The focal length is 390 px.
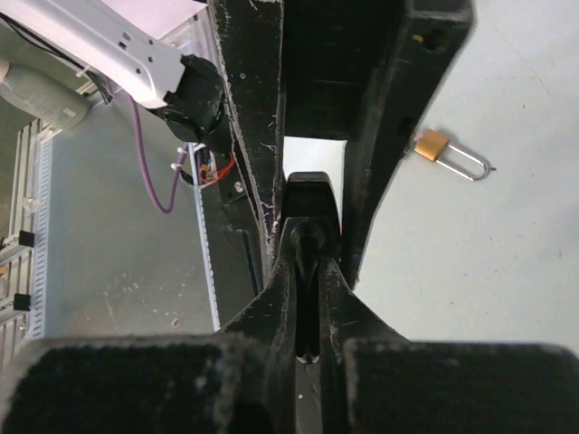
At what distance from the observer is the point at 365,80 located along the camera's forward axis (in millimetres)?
149

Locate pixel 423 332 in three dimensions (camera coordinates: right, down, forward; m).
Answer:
(0.134, 0.115, 0.379)

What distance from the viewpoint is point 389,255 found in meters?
0.42

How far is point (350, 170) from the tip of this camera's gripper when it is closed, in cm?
4.6

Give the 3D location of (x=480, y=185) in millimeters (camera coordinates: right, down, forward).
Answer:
(199, -32, 393)

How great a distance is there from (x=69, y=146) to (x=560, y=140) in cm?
82.7

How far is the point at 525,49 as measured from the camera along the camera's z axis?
0.41 meters

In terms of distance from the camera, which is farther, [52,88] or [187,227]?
[52,88]

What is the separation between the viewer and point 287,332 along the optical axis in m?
0.08

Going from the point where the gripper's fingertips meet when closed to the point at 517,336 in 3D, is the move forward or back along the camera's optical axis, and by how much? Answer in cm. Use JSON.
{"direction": "forward", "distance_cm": 18.9}

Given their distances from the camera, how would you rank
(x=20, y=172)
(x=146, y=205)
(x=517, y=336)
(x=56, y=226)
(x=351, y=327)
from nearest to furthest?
1. (x=351, y=327)
2. (x=517, y=336)
3. (x=146, y=205)
4. (x=56, y=226)
5. (x=20, y=172)

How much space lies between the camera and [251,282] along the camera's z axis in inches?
19.18

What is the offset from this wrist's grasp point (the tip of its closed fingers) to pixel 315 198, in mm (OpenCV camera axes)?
(2, -25, 7)

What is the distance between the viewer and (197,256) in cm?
54.5

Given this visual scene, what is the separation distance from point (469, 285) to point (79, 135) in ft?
2.50

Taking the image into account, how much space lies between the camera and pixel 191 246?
55.7 cm

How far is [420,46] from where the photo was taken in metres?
0.12

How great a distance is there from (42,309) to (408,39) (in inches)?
29.39

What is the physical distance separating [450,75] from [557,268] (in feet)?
0.81

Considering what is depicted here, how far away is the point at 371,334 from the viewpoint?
0.08 metres

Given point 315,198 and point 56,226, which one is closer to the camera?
point 315,198

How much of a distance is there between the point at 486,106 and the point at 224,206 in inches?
13.75

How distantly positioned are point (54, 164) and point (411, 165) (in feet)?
2.33

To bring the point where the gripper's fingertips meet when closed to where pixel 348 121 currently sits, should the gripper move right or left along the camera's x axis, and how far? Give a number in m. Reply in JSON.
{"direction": "right", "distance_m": 0.019}

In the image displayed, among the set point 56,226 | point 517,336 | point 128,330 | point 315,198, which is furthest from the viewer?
point 56,226

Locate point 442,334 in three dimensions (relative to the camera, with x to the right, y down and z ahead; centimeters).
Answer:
(15.0, 11.4, 37.0)
